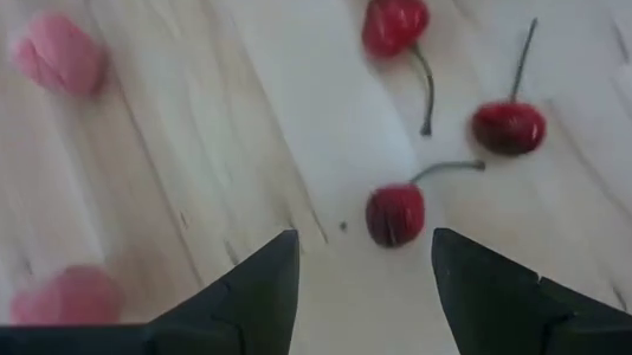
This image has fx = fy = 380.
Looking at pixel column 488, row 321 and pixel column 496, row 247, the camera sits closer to pixel column 488, row 321.
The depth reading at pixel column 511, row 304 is 6.6cm.
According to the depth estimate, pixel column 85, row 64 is 15.1cm from the camera.
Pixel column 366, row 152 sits 14.9cm from the camera.
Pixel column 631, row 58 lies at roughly 13.8cm from the camera.
